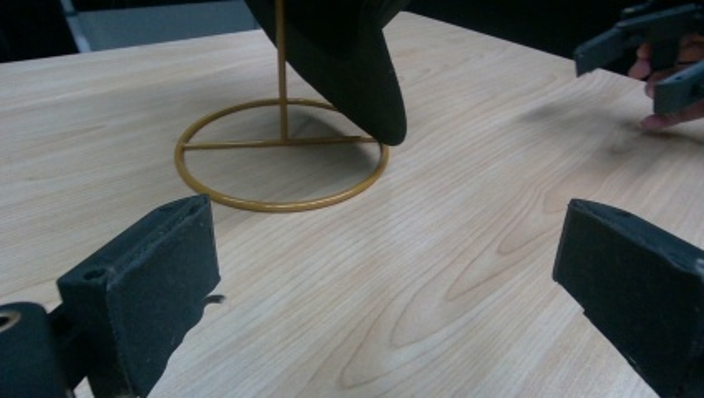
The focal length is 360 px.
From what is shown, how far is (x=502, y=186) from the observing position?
0.259 meters

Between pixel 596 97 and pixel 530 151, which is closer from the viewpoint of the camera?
pixel 530 151

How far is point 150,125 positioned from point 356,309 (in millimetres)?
239

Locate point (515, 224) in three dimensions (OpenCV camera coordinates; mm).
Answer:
(103, 16, 226)

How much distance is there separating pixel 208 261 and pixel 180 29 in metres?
1.797

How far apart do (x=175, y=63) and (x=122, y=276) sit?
0.420 meters

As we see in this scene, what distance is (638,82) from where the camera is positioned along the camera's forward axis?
46.2 centimetres

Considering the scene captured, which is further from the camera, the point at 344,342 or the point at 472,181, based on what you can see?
the point at 472,181

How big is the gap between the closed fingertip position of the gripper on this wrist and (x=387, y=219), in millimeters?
110

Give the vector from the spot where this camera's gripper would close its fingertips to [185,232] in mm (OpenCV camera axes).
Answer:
(-46, 0, -34)

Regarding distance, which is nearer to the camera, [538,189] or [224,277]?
[224,277]

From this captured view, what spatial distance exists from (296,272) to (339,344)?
45mm

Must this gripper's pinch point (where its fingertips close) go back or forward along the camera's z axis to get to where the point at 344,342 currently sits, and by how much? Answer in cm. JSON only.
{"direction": "forward", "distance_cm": 4.5}

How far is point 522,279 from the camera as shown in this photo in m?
0.192

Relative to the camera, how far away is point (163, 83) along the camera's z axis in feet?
1.192

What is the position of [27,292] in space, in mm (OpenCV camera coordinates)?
(-152, 44, 168)

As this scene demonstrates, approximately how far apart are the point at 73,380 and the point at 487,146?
0.300 metres

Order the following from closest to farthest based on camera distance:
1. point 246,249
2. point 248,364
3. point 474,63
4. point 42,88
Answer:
1. point 248,364
2. point 246,249
3. point 42,88
4. point 474,63

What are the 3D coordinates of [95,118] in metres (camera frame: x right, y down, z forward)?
(-0.215, -0.068, 0.299)

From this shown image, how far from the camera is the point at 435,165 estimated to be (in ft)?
0.904

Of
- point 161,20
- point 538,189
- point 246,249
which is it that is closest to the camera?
point 246,249

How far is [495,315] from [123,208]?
218 mm

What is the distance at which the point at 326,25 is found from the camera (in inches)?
8.79

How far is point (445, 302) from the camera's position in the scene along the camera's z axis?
178mm

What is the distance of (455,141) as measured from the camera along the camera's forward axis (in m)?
0.305

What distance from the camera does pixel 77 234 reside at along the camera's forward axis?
197 millimetres

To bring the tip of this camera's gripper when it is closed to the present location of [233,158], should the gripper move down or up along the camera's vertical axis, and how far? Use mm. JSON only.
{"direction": "up", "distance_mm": 38}
